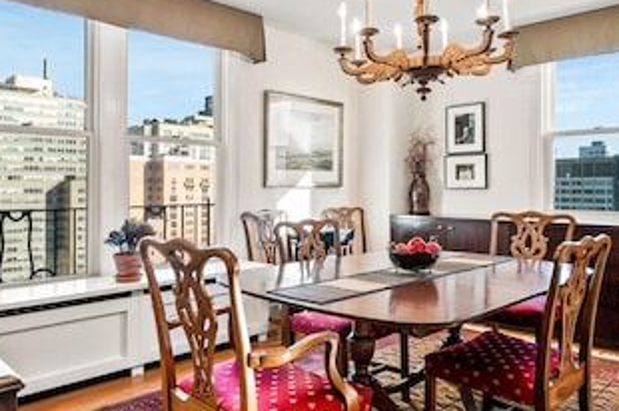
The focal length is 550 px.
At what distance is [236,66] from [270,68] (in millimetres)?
371

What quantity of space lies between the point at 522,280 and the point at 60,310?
242 centimetres

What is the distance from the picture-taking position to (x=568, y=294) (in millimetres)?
2040

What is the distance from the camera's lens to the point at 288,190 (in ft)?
15.8

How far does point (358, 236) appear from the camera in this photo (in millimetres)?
4835

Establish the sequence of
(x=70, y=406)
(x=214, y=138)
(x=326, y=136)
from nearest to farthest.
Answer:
(x=70, y=406) → (x=214, y=138) → (x=326, y=136)

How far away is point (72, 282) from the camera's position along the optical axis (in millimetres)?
3421

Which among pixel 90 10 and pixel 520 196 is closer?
pixel 90 10

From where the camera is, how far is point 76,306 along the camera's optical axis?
10.2 ft

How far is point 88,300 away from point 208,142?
5.18 ft

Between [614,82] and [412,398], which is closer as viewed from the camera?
[412,398]

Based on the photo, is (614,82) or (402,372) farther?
(614,82)

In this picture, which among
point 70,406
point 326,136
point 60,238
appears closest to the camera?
point 70,406

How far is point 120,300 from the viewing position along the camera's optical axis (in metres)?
3.31

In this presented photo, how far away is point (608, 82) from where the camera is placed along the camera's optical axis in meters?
4.40

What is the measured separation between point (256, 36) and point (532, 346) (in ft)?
9.86

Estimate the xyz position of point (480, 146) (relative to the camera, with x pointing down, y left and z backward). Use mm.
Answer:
(-529, -1522, -5003)

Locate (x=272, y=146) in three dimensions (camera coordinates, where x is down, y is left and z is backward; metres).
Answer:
(-0.49, 0.32, -4.61)

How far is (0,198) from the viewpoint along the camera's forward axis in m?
3.29

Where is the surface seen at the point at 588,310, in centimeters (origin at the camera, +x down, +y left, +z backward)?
(43, -114, -232)

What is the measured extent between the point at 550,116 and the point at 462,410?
2.82 m

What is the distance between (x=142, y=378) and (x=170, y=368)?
5.40 ft

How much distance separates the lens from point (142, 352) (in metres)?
3.42
